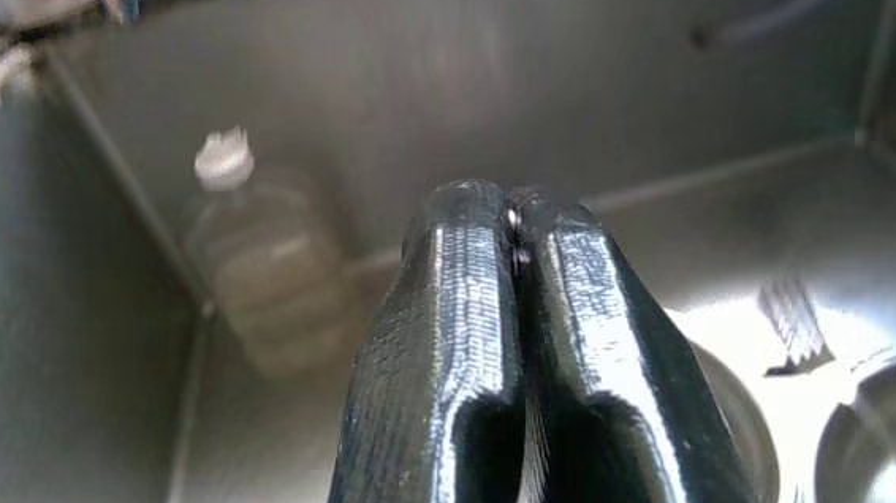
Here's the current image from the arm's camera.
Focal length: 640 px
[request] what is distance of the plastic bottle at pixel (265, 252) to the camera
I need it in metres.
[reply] Somewhere near 0.349 m.
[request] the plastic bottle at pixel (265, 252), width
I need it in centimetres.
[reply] Something like 7.2 cm.
